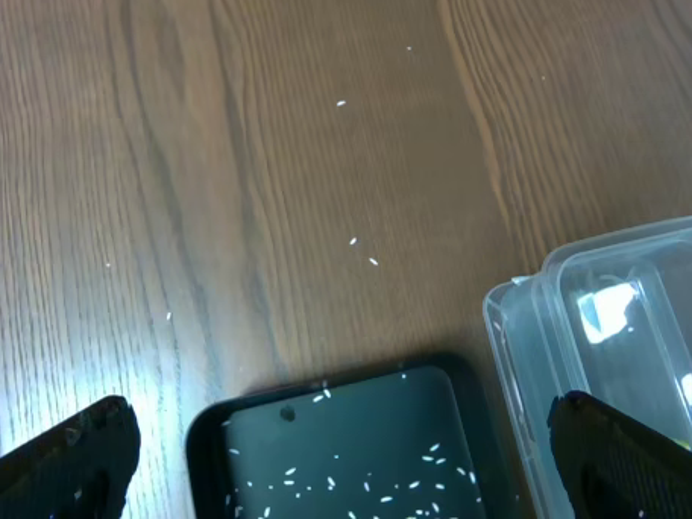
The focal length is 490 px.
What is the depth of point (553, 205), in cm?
37.9
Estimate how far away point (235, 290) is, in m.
0.348
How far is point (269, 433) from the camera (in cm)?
32.7
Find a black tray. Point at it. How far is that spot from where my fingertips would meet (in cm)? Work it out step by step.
Where the fingertips would meet: pixel (335, 421), depth ≈ 9.5 cm
Black tray: pixel (348, 433), depth ≈ 33.1 cm
Ahead = object depth - fingertip depth = 33.1 - 9.5 = 23.6 cm
Right of the fingertips ≈ 0.6 cm
Down from the fingertips ≈ 9.1 cm
Straight-line distance = √(ahead² + right² + down²) = √(23.6² + 0.6² + 9.1²) = 25.3 cm
